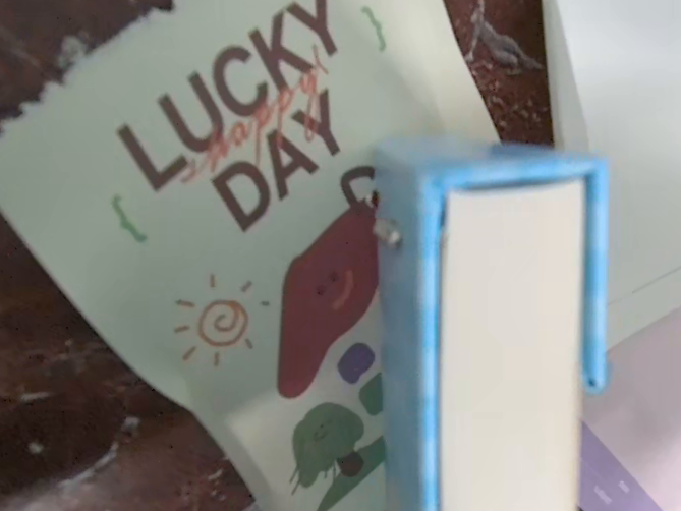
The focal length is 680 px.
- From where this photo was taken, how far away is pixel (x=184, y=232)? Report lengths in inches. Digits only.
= 5.1
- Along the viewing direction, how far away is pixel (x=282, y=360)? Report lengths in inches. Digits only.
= 5.6
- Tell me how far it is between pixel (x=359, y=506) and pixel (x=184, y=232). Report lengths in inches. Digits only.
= 2.7
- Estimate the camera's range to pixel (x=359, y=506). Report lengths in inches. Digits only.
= 6.0
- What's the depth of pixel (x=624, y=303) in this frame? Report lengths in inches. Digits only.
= 6.8
